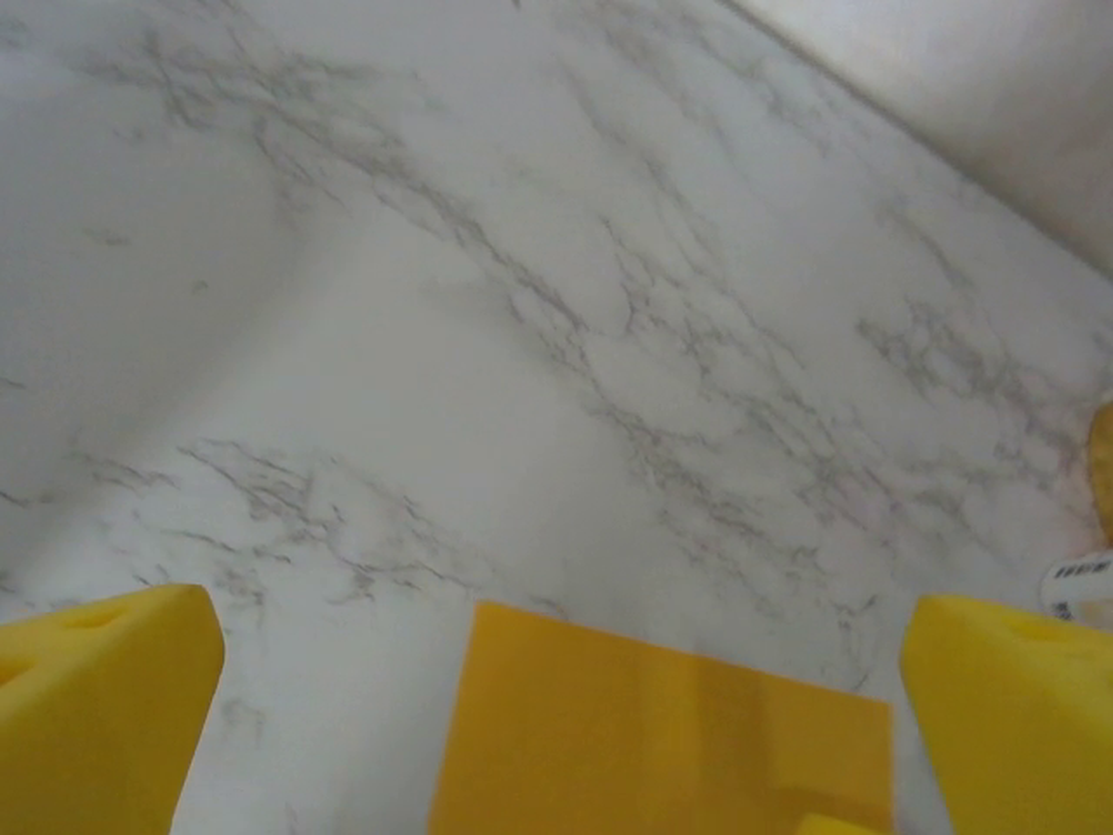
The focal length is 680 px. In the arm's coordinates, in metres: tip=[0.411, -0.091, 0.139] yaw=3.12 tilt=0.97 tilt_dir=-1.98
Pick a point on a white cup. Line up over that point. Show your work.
White cup: at (1075, 590)
Where the gripper would land: (353, 644)
Offset right in the image ≈ 0.357 m
Offset up in the image ≈ 0.034 m
Image right, in the arm's axes = (cos(yaw), sin(yaw)) = (cos(3.12), sin(3.12)) = (-1.000, 0.022)
Image up, in the arm's axes = (-sin(yaw), cos(yaw)) = (-0.022, -1.000)
Move = offset right · image right + offset up · image up = 0.357 · (-1.000, 0.022) + 0.034 · (-0.022, -1.000) = (-0.358, -0.026) m
New position = tip + move = (0.411, -0.091) + (-0.358, -0.026) = (0.053, -0.117) m
Distance to move = √((-0.358)² + (-0.026)²) = 0.359 m
Lined up before moving (within 0.02 m)? 0.359 ≥ 0.02, so no
